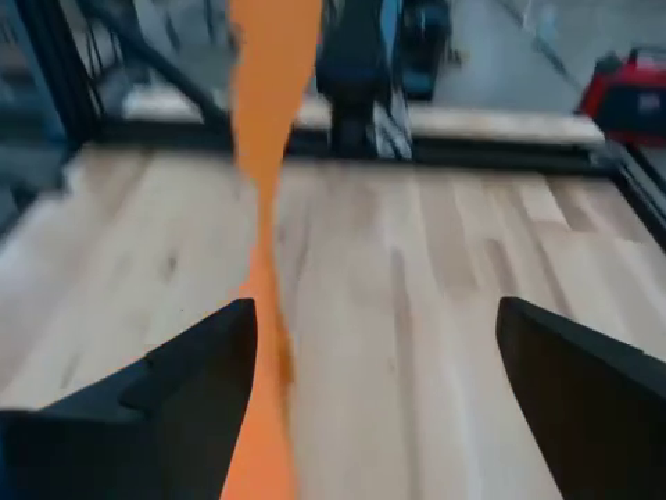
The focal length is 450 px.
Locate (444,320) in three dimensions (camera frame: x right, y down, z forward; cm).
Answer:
(10.5, 6.5, 42.0)

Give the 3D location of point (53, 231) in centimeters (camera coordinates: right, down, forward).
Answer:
(-30.2, -2.0, 48.5)

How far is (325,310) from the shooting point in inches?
16.71

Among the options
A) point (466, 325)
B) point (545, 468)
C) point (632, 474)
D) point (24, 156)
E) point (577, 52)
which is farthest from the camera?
point (577, 52)

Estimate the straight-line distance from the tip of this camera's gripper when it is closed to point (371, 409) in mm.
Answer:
266

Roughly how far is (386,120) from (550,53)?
10.399ft

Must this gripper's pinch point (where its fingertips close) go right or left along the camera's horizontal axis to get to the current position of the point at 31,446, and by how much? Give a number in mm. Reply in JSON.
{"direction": "left", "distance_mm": 37}

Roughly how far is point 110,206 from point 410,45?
2.31m

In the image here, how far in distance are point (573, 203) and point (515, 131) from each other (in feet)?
0.55

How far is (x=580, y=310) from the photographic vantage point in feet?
1.43

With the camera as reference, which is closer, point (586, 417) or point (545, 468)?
point (586, 417)

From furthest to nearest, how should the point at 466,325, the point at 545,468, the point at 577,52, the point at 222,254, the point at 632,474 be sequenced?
the point at 577,52 > the point at 222,254 > the point at 466,325 > the point at 545,468 > the point at 632,474

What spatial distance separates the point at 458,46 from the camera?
10.512 ft

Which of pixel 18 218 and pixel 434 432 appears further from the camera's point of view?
pixel 18 218

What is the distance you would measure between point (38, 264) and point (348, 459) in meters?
0.36

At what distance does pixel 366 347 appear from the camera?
15.52 inches

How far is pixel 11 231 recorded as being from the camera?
0.48 metres

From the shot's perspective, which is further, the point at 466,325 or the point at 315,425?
the point at 466,325

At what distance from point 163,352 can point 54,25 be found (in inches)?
23.15

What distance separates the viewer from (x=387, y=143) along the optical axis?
0.61 m

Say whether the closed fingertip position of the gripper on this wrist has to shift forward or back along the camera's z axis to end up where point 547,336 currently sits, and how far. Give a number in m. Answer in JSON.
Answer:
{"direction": "back", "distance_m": 0.024}

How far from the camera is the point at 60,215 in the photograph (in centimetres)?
50.5

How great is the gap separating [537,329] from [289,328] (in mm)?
332

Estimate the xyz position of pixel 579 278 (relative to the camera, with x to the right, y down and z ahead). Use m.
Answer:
(0.259, 0.030, 0.467)

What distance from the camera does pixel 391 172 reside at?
1.965 feet

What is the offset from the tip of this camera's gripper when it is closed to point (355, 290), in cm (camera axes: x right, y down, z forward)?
(1.1, 2.2, 33.5)

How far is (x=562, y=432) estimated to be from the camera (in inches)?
3.21
